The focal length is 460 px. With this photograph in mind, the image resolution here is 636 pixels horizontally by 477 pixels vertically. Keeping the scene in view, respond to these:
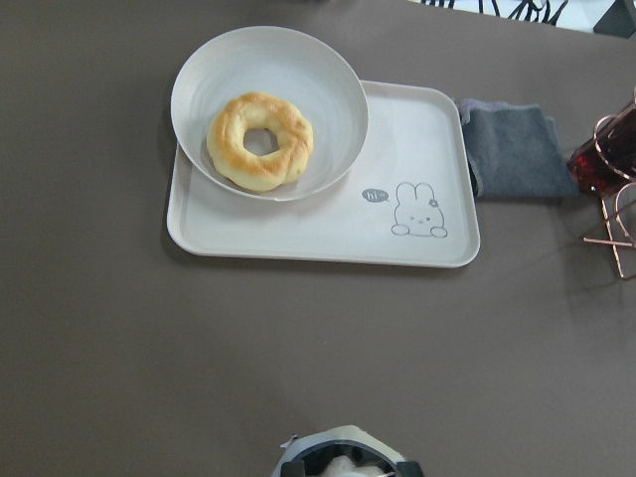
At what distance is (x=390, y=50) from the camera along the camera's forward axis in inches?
22.17

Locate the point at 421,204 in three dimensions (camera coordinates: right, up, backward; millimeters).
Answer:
(106, 38, -477)

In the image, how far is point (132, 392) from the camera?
0.362 meters

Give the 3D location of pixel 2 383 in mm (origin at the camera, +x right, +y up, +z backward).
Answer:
(-240, -108, -349)

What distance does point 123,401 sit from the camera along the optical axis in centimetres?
35.8

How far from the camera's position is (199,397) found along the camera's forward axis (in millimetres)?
368

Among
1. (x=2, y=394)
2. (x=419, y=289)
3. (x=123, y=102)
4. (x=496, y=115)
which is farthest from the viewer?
(x=496, y=115)

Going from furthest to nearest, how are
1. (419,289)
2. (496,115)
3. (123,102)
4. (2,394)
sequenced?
(496,115)
(123,102)
(419,289)
(2,394)

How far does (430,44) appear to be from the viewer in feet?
1.900

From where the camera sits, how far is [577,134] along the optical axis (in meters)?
0.557

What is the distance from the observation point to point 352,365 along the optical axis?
39.8cm

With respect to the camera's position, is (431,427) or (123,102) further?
(123,102)

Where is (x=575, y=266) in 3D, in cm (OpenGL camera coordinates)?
(26.6, -2.7, -47.8)

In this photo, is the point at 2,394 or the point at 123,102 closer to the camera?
the point at 2,394

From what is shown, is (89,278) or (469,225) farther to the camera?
(469,225)

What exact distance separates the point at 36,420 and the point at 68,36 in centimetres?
38.9

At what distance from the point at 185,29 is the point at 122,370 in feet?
1.238

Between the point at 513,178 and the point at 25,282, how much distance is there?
47.9 centimetres

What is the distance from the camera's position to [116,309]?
386 mm

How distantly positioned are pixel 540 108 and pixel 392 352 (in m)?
0.352

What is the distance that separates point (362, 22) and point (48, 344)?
1.614 ft

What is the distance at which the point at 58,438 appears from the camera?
1.116 feet

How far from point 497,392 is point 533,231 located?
17.8cm
